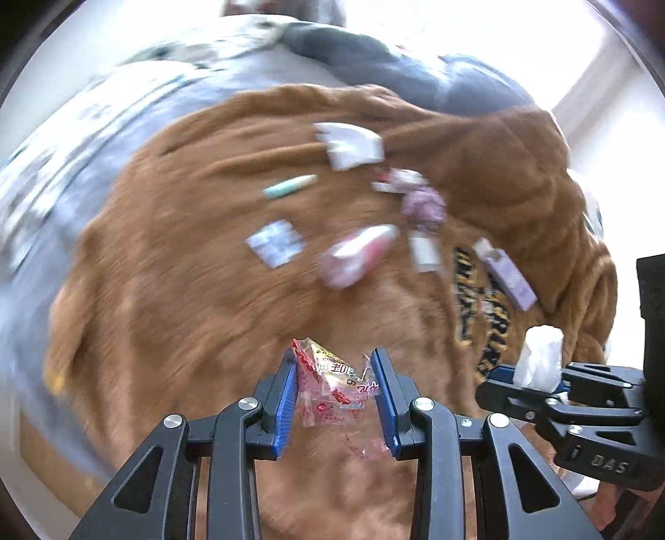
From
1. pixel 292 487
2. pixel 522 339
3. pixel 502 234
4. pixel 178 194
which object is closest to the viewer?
pixel 292 487

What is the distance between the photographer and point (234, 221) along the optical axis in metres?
0.277

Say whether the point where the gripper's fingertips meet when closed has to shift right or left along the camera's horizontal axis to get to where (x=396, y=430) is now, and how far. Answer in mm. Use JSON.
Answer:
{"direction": "right", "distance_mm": 21}

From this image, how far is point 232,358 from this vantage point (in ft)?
0.697

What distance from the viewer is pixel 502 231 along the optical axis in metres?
0.405

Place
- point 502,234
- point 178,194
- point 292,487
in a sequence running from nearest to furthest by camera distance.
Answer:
point 292,487
point 178,194
point 502,234

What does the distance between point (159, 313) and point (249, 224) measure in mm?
144

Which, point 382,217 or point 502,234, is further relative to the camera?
point 502,234

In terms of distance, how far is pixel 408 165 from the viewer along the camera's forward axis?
0.397 meters

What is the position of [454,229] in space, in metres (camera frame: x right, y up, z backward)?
(0.210, 0.100, -0.404)

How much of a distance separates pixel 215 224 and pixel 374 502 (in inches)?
13.64

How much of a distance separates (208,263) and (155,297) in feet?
0.223

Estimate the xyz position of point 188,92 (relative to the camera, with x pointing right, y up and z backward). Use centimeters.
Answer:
(-34.1, 45.2, -38.3)

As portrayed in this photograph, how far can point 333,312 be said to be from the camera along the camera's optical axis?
0.890 feet

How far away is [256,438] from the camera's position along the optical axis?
0.068 m

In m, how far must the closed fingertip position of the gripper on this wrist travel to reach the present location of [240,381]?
0.124

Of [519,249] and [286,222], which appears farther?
[519,249]

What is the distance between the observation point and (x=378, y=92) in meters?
0.417

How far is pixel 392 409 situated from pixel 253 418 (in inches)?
1.92

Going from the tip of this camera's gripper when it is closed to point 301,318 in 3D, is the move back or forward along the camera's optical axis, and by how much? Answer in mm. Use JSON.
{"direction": "forward", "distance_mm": 124}

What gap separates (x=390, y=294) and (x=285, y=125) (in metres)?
0.347

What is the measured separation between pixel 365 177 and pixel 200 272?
0.927 ft

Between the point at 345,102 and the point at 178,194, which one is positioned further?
the point at 345,102

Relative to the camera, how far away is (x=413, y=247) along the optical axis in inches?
13.83

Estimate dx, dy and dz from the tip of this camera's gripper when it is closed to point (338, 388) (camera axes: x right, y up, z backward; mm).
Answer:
(2, -16, 11)

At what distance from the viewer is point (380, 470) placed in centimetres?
20.0

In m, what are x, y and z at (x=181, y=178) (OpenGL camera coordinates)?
(-0.207, 0.146, -0.275)
